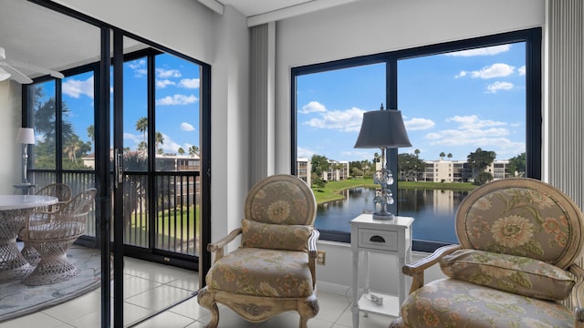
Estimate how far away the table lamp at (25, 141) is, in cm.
167.2
